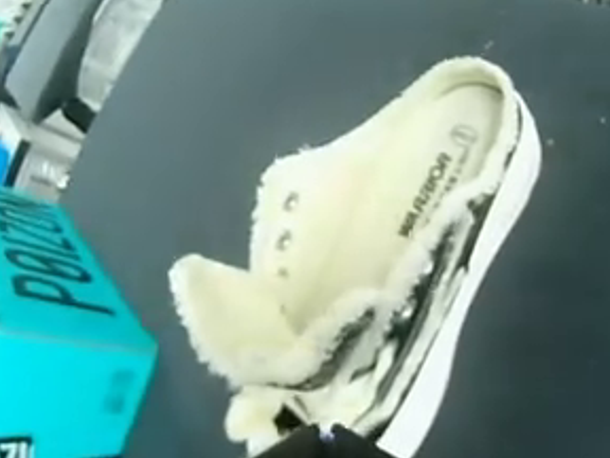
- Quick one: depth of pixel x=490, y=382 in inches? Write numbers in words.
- eight inches
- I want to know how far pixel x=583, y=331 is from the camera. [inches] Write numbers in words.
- seven inches
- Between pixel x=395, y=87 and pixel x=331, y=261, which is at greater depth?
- pixel x=395, y=87
